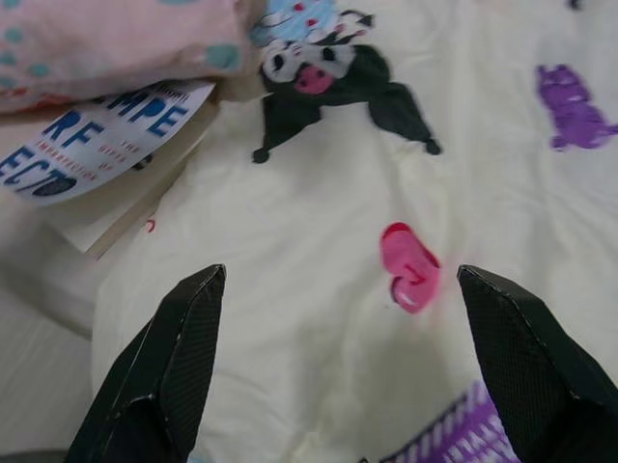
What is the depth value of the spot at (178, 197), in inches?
13.1 inches.
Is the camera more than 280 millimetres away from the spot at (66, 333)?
Yep.
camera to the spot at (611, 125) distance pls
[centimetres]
41.9 centimetres.
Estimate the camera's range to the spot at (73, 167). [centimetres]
33.8 centimetres.
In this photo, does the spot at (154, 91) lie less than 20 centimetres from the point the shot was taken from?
Nope.
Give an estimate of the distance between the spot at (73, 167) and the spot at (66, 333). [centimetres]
15.9 centimetres.
